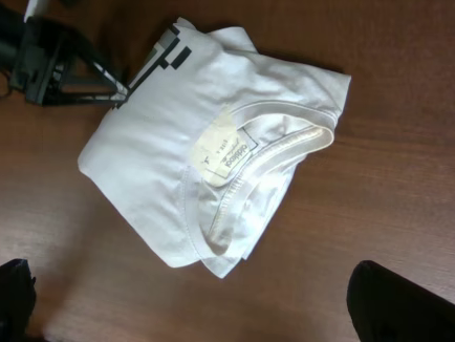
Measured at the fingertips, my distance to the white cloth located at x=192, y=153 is twenty-six centimetres.
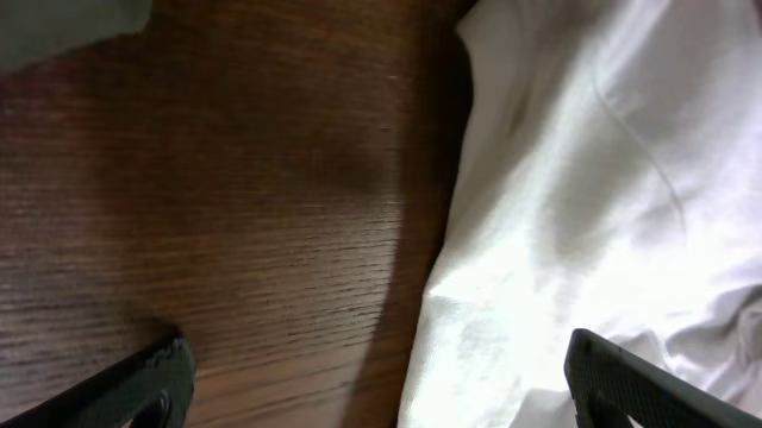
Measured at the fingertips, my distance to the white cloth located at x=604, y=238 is eight centimetres.
